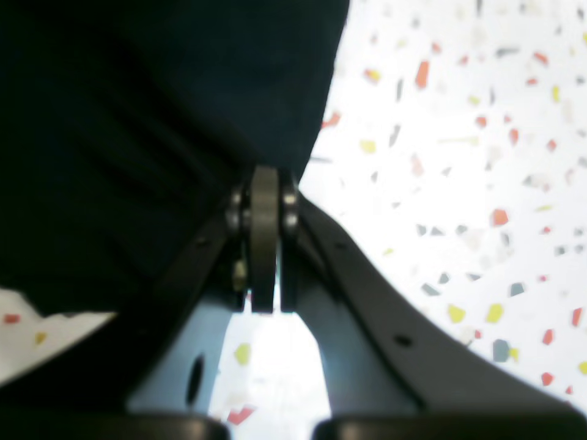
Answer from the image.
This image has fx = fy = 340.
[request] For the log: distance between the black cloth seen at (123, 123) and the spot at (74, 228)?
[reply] 61 millimeters
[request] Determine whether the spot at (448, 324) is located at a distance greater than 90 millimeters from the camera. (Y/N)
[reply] Y
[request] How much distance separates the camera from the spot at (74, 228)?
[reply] 167 millimeters
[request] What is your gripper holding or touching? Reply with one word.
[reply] Cloth
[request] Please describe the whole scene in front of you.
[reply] A dark, soft piece of fabric lies across the left and upper part of a white surface scattered with small red, orange, yellow, green and pink flecks. My dark gripper reaches in from the bottom of the view, with its narrow fingers at the edge of the fabric.
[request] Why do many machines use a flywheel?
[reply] A flywheel stores rotational energy and helps keep a machine's speed steady.
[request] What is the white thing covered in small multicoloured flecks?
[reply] A speckled, terrazzo-patterned surface
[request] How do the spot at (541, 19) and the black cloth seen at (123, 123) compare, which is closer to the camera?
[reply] the black cloth seen at (123, 123)
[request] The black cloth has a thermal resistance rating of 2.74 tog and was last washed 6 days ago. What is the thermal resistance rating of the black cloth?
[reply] 2.74 tog
